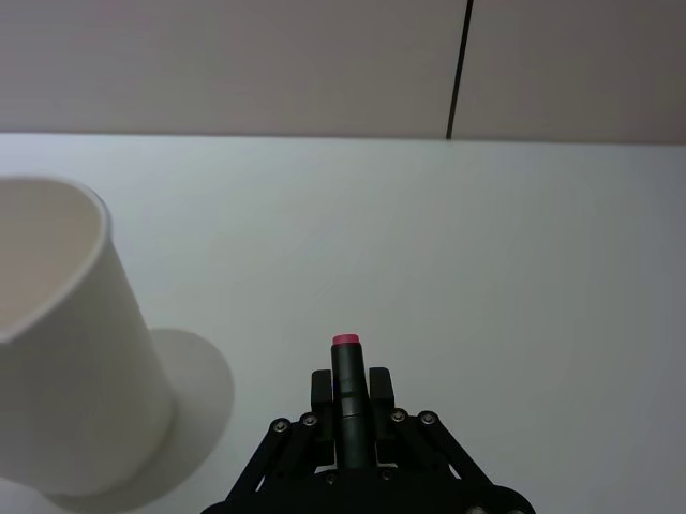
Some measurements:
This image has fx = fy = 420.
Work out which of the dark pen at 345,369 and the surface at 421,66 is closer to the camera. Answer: the dark pen at 345,369
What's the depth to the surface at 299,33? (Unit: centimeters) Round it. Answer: approx. 33 cm
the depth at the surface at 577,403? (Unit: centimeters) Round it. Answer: approx. 22 cm
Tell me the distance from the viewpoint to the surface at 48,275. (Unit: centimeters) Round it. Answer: approx. 16 cm
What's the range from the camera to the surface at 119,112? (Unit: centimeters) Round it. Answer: approx. 40 cm
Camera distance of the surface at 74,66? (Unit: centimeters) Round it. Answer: approx. 37 cm
